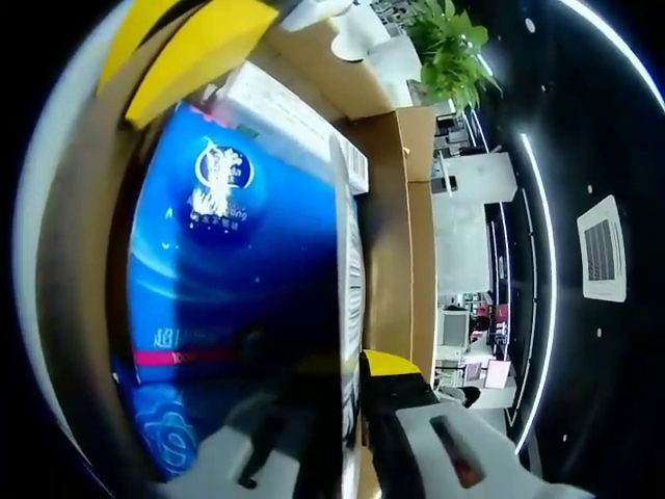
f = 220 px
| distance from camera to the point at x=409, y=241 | 144 millimeters |
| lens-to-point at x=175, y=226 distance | 50 millimeters |
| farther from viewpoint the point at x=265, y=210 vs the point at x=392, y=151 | the point at x=392, y=151 |
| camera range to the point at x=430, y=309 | 270 millimeters |
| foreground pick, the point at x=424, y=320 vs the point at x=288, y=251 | the point at x=288, y=251 |
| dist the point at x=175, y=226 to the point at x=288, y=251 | 52 millimeters |
